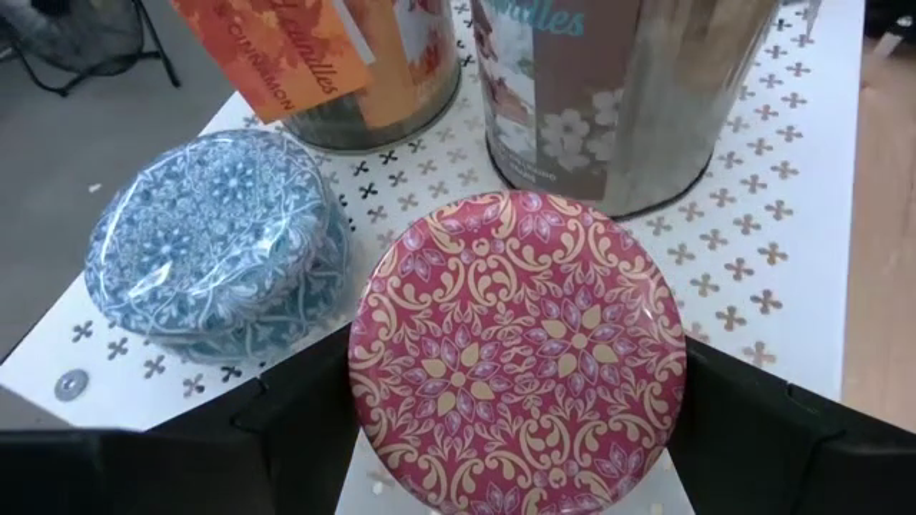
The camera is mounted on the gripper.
### Tell me the sideways offset of the blue patterned tin at <215, 246> relative to the end effector. (in mm) Roughly is fine. Count right as positive.
-68

### Report the horizontal and vertical correction that brings the gripper in line with the pink patterned tin at <520, 341>. (in mm) Roughly is fine. Positive means right and up.
(+0, +14)

### If we only count the gripper's forward direction, how far is the blue patterned tin at <215, 246> from the fingertips, in mm? Roughly is fine.
7

### The blue patterned tin at <215, 246>: does the gripper go up or down in its camera picture to point straight at it?
up

